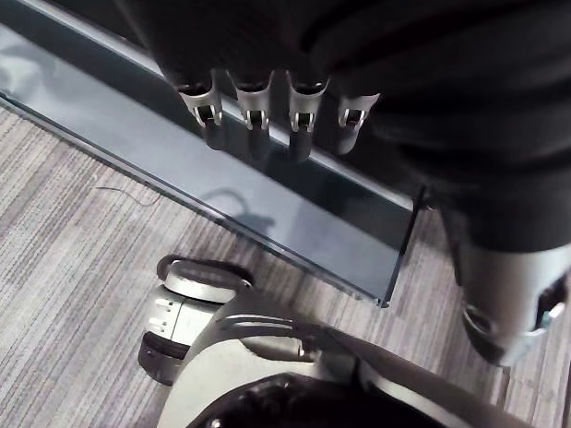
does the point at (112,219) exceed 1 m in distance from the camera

No.

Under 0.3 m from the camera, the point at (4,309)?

No.

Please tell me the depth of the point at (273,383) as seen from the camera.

0.091 m.

